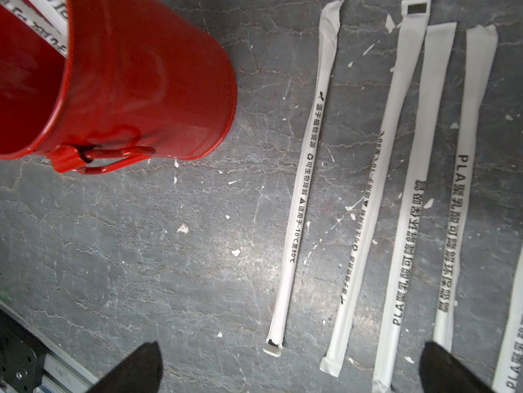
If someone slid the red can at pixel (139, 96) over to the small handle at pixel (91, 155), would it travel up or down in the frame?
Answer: Down
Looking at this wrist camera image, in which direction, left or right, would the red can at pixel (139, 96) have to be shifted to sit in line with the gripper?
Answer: Right
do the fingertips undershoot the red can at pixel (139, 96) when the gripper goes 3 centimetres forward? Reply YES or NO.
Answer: YES
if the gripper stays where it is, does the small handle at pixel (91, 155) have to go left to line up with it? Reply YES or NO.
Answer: NO
